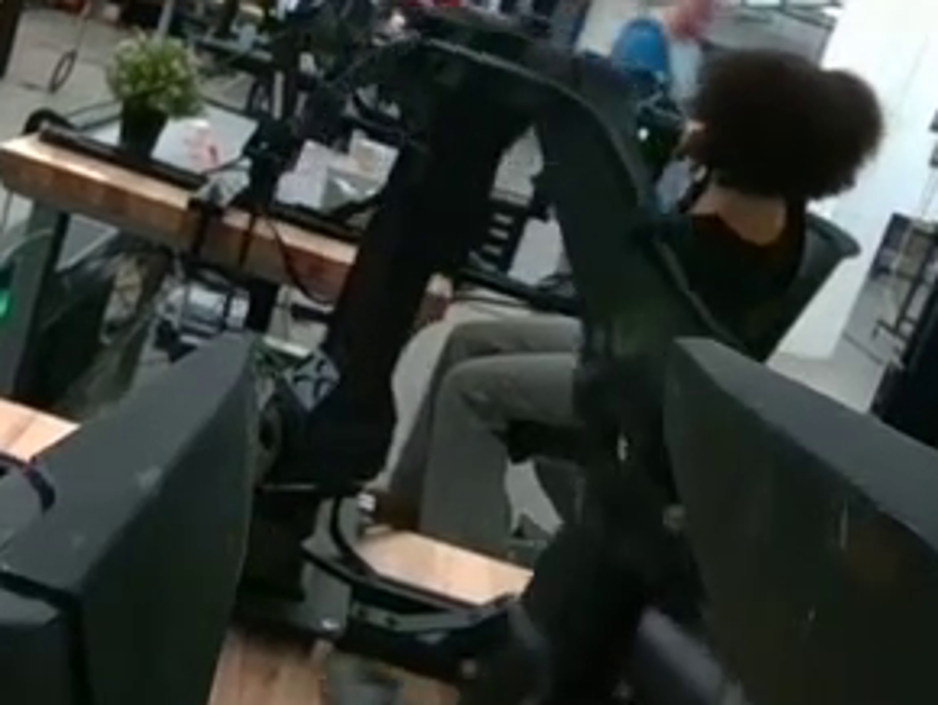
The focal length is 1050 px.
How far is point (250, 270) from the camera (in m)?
1.77
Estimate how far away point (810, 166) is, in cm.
53.1
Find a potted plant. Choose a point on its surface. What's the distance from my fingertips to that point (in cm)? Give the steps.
Where the fingertips would meet: pixel (482, 392), depth ≈ 11.0 cm
Potted plant: pixel (153, 72), depth ≈ 198.0 cm
Ahead = object depth - fingertip depth = 198.0 - 11.0 = 187.0 cm
Right of the fingertips ≈ -44.8 cm
Down from the fingertips ≈ -27.7 cm
Distance = √(ahead² + right² + down²) = √(187.0² + (-44.8)² + (-27.7)²) = 194.3 cm
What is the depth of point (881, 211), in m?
4.63
